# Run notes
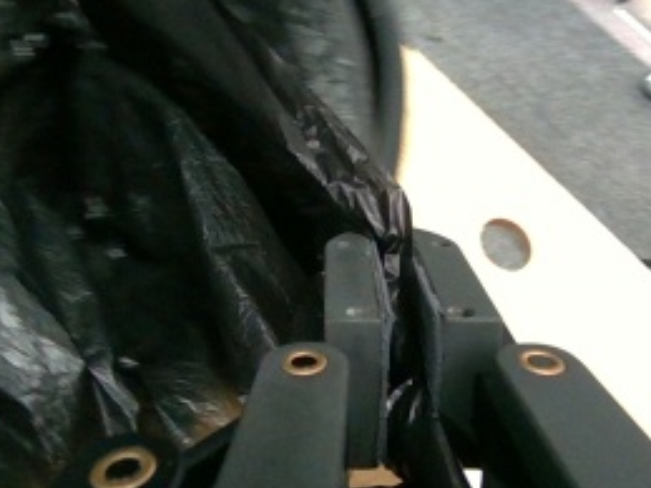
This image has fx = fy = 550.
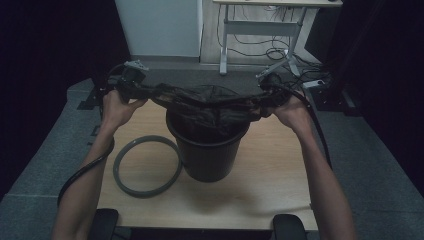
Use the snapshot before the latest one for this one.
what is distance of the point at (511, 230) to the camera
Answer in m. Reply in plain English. I'd say 0.47m.
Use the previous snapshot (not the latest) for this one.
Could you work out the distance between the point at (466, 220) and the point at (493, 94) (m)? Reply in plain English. roughly 1.02m
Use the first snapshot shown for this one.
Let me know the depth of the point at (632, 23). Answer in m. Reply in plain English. 1.56m, roughly.
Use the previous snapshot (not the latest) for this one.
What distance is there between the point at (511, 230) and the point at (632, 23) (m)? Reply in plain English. I'd say 1.46m.
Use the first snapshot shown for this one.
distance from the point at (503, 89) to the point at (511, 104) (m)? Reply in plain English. Just about 0.05m.
